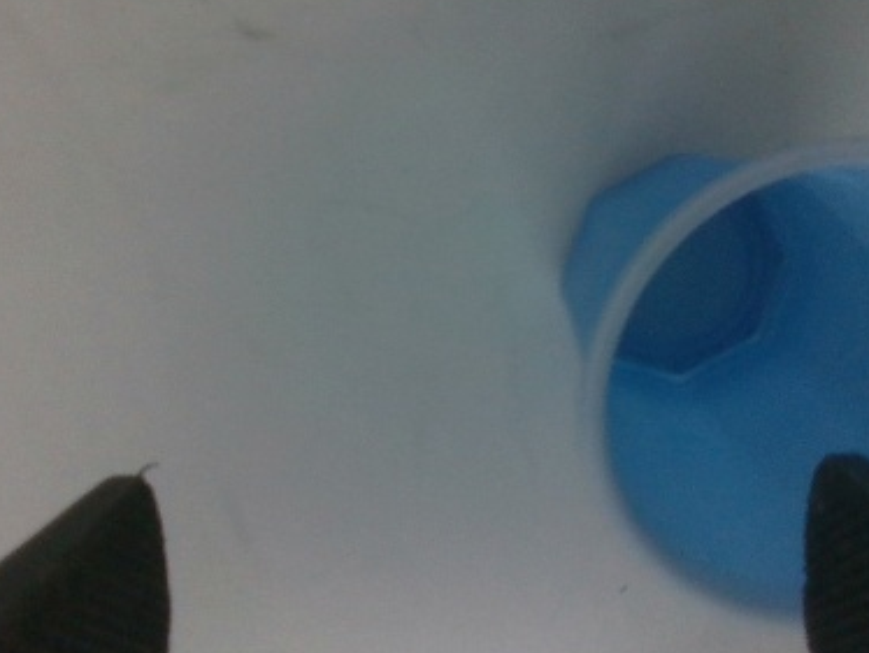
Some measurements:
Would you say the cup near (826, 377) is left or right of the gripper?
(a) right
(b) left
(a) right
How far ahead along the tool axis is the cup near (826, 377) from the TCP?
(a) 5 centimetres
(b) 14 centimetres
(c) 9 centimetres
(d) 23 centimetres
(c) 9 centimetres
